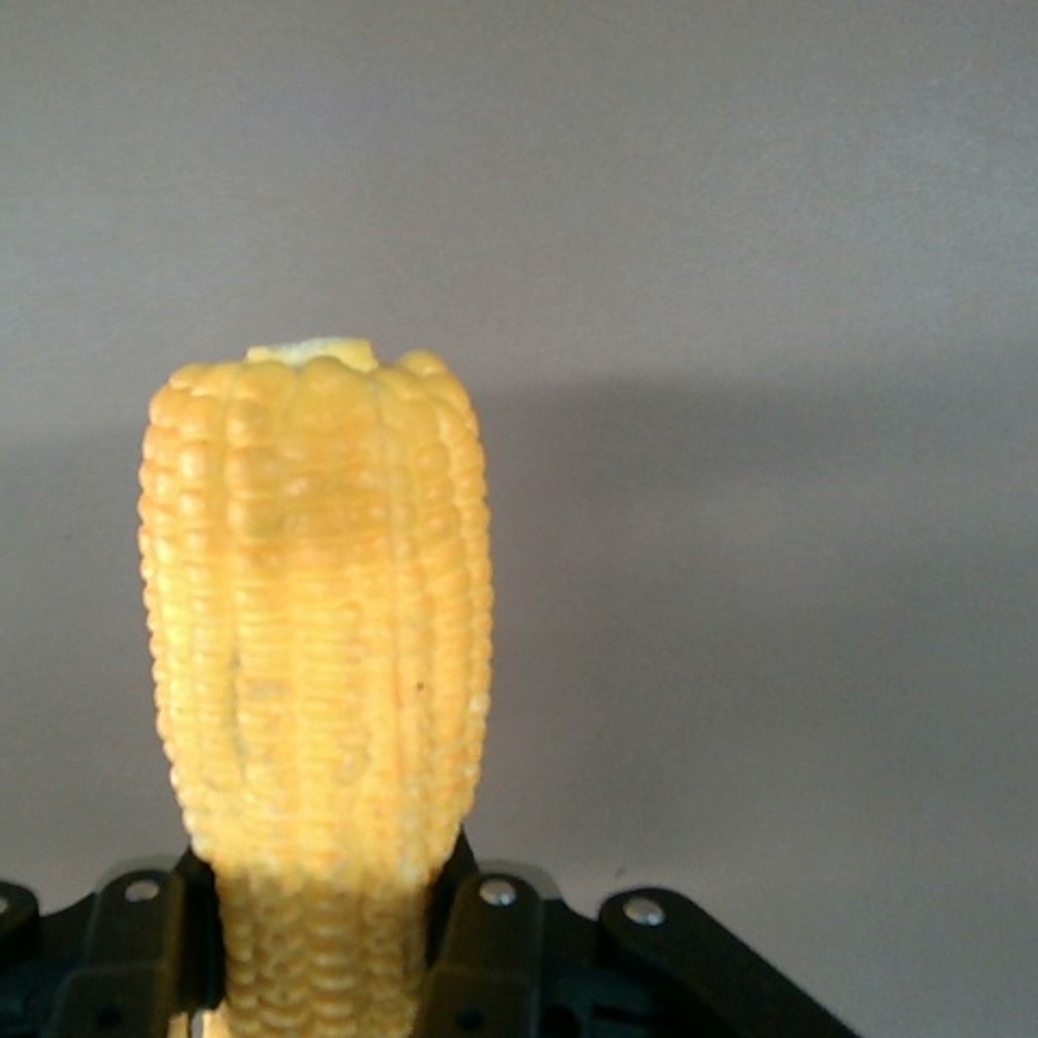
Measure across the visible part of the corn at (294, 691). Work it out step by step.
Actual size ≈ 4.6 cm
Edges: (157, 699), (488, 681)
Size in pixels = √((488 − 157)² + (699 − 681)²) = 331 px
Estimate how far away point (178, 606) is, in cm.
10.6
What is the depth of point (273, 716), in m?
0.11
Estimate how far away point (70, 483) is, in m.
0.25
